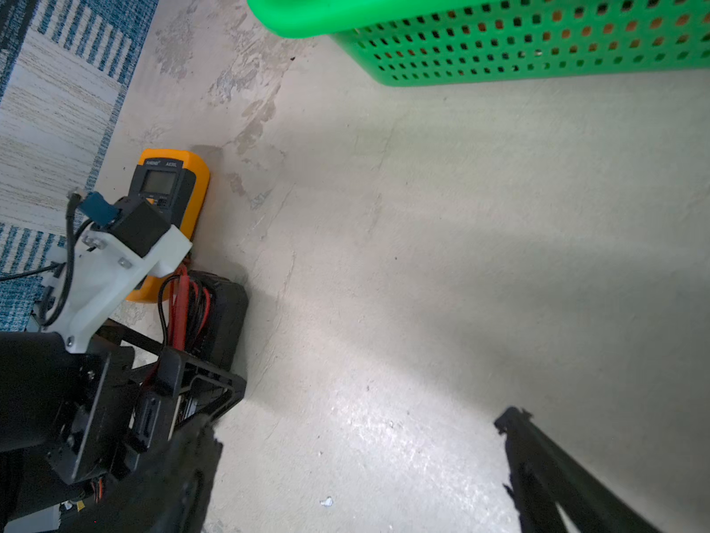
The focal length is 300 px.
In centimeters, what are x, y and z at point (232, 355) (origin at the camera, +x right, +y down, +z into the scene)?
(-10.2, 6.9, 25.1)

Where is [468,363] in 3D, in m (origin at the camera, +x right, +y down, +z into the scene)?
(0.064, 0.051, 0.168)

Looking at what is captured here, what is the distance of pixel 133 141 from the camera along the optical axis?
423 millimetres

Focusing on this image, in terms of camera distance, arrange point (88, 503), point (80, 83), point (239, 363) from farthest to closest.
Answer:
1. point (80, 83)
2. point (88, 503)
3. point (239, 363)

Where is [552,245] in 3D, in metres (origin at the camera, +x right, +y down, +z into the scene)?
(0.105, -0.010, 0.157)

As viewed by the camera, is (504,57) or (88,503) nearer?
(504,57)

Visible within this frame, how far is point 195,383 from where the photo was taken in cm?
19.6

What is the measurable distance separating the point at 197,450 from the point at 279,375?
145 mm

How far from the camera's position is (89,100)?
48.1 cm

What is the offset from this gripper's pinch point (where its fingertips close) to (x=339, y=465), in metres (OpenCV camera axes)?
(-0.011, 0.070, 0.098)

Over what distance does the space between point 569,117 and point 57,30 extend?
658mm

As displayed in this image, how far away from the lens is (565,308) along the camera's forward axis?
0.493ft

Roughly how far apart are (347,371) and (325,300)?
4.9 cm

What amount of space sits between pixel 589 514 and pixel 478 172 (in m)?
0.160

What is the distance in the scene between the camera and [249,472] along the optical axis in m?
0.228

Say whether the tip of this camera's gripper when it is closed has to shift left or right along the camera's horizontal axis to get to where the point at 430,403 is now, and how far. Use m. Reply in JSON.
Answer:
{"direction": "right", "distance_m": 0.042}

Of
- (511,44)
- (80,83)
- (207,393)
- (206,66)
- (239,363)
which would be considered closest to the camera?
(511,44)

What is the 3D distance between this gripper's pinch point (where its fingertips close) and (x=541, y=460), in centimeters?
5.0

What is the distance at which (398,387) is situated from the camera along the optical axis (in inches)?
7.25

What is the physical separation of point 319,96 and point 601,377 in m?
0.266

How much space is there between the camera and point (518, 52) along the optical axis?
15.6cm

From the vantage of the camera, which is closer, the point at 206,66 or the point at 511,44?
the point at 511,44

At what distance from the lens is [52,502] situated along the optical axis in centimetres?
27.5

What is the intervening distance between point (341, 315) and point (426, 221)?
8.4 centimetres

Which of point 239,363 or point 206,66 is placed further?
point 206,66

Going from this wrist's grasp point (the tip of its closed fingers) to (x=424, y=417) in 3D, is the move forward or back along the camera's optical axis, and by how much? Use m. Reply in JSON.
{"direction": "forward", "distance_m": 0.078}

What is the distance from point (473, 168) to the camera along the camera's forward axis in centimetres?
18.5
